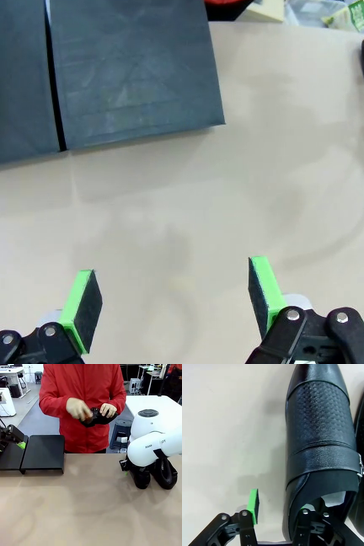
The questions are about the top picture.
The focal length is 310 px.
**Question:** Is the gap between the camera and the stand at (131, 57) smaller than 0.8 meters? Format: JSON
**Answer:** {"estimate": true}

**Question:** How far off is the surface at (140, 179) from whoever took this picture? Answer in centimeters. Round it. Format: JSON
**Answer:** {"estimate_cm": 44}

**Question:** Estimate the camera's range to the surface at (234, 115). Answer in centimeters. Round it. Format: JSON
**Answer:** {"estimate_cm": 48}

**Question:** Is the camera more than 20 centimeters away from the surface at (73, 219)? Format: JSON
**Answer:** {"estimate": true}

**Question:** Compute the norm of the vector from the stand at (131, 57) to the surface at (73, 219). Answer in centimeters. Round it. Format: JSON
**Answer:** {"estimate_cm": 24}

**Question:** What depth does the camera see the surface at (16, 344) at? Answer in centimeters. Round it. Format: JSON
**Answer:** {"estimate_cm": 8}

